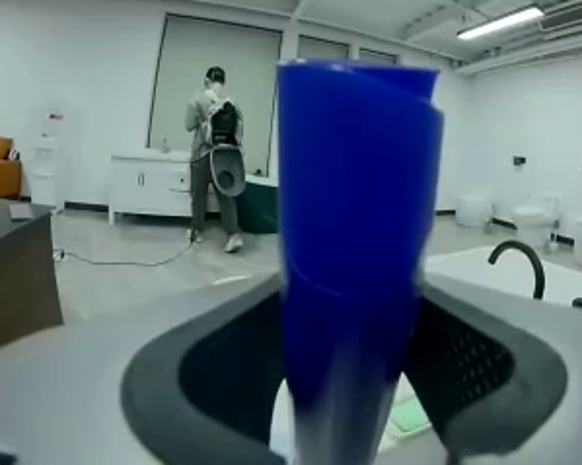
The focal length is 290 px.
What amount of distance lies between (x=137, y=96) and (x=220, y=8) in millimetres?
1499

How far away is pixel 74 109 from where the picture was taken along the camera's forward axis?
9.722ft

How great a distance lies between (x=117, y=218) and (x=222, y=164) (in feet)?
5.371

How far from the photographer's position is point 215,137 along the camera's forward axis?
2517 mm

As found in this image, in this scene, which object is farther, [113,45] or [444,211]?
[444,211]

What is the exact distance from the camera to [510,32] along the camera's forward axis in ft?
8.319

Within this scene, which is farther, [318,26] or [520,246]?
[318,26]

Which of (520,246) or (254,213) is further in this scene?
(254,213)

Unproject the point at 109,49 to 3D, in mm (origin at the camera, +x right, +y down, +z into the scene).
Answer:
(-2255, -1971, 2816)

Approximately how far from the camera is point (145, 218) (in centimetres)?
335.9

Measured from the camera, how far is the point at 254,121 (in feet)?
11.689

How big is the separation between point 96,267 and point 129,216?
4.482 ft

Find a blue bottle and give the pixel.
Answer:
(355, 261)

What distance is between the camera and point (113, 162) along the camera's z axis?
2.827 meters

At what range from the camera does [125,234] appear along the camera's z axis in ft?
9.360

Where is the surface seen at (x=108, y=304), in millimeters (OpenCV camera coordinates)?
(-1094, 482, 1754)

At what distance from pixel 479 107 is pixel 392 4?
2386mm

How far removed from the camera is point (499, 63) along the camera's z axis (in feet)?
9.678
